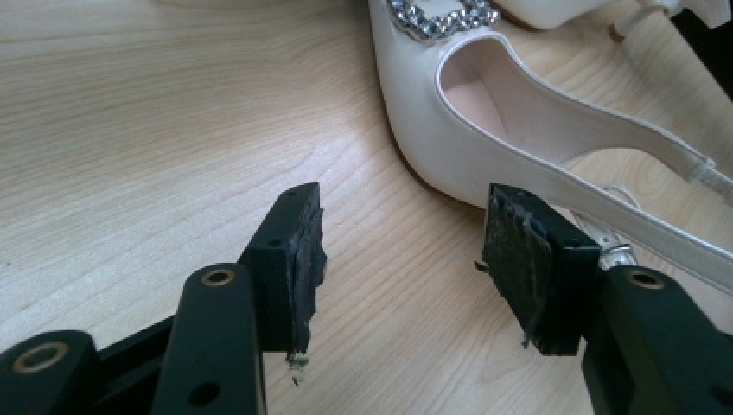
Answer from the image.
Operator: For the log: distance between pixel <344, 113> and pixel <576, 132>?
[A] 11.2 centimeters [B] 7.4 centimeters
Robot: A
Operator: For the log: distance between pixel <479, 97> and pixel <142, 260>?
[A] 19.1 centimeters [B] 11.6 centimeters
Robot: A
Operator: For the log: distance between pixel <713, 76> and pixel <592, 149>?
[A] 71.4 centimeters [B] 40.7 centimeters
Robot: B
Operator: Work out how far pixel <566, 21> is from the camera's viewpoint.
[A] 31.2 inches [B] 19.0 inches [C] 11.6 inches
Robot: C
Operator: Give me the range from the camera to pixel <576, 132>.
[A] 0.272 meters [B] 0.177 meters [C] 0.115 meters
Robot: B
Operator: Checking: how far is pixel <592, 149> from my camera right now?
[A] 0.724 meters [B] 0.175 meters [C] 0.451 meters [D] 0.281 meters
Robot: B
